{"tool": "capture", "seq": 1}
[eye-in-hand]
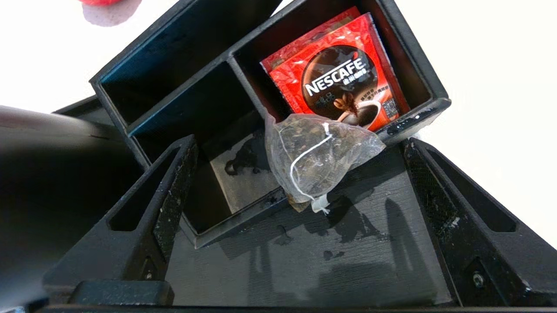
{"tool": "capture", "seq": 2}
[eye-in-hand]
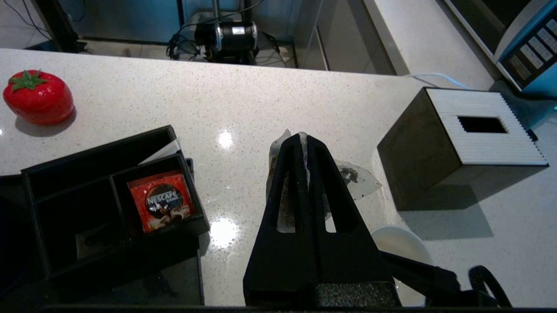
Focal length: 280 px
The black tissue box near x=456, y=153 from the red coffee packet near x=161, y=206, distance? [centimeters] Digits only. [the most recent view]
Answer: 36.8
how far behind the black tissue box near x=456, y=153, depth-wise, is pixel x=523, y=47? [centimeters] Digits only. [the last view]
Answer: 25.7
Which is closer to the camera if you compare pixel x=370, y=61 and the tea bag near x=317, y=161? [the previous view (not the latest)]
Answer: tea bag near x=317, y=161
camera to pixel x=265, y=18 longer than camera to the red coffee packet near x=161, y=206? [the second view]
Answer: Yes.
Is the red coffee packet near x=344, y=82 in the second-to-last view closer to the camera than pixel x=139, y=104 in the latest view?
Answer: Yes.
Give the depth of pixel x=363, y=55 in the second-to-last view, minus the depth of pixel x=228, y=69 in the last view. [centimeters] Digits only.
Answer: -40.0
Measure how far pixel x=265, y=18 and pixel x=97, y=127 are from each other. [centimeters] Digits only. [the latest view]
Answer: 137.0
